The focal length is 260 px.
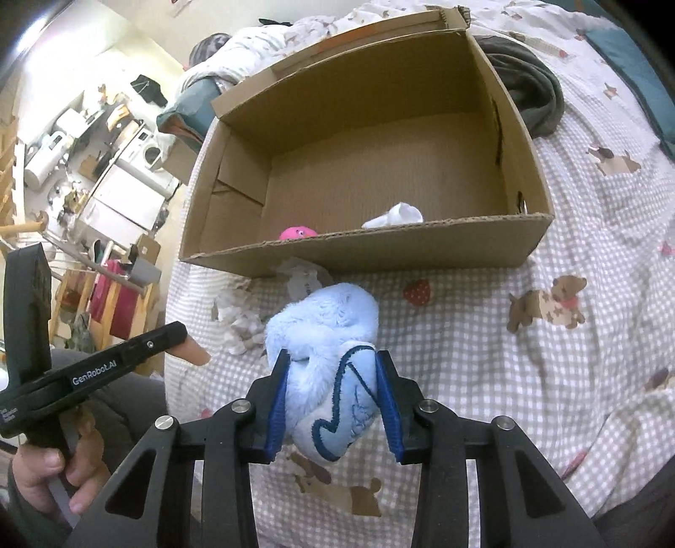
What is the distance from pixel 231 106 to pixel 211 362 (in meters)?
0.315

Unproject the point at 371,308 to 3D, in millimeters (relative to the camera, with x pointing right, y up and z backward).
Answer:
(20, -9, -146)

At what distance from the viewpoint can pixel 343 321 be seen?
0.138 metres

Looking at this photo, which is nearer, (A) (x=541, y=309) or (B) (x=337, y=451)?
(B) (x=337, y=451)

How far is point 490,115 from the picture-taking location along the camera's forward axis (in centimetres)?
14.8

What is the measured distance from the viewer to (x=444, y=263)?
17.1cm

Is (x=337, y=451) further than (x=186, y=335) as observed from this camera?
No

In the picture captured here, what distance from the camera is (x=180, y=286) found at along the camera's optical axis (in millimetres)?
378

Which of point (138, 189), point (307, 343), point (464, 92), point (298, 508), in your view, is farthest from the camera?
point (138, 189)

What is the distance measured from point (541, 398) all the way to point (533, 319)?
51 millimetres

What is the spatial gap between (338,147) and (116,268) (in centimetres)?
208.0

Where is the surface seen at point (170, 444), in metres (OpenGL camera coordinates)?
(-0.049, -0.045, -0.056)

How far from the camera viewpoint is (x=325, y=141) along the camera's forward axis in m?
0.281

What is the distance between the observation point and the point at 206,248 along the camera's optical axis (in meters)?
0.240

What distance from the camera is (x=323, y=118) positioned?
245 mm

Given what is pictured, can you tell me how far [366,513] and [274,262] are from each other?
0.203 metres

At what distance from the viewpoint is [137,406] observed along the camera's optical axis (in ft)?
0.804

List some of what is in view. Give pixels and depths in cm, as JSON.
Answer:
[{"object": "checked bedspread", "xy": [485, 358], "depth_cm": 14.2}, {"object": "cardboard box", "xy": [379, 249], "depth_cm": 15.1}, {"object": "pale blue plush toy", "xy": [326, 362], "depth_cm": 11.4}]
